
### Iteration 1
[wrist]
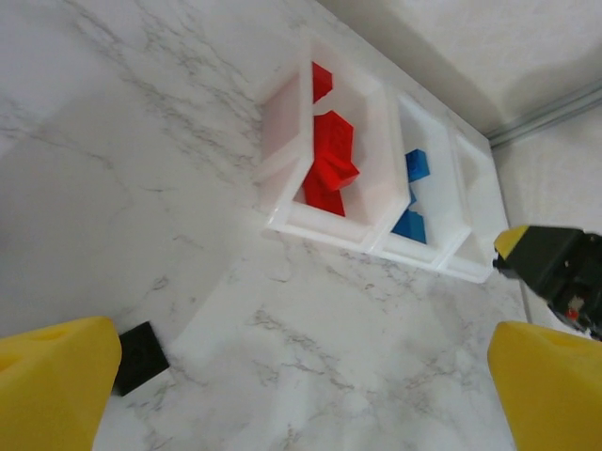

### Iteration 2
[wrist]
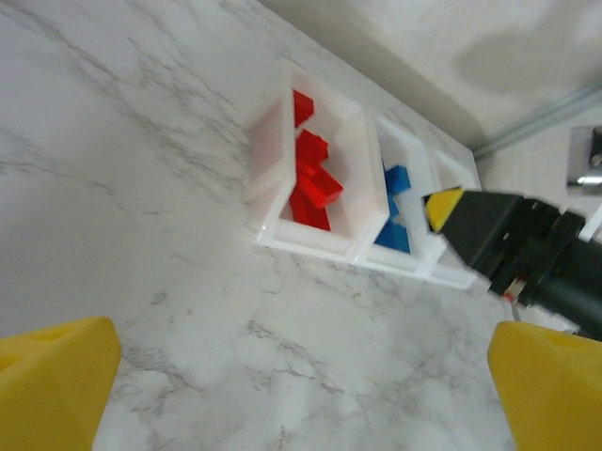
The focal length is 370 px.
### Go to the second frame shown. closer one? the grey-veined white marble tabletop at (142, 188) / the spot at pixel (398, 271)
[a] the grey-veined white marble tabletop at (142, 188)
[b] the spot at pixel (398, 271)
[a]

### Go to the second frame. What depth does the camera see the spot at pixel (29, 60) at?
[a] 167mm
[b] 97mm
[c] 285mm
[c]

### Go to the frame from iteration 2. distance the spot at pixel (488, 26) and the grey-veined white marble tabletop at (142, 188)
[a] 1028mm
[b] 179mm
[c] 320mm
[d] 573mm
[d]

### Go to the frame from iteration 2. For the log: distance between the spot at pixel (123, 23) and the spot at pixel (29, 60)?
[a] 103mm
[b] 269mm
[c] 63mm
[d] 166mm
[a]

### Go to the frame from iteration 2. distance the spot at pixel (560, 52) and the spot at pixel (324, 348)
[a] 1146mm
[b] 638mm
[b]

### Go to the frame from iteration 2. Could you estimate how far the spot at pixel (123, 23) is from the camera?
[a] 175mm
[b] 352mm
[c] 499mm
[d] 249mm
[b]

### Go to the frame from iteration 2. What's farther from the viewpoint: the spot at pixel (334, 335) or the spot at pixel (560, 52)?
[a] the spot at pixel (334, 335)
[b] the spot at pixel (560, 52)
[b]

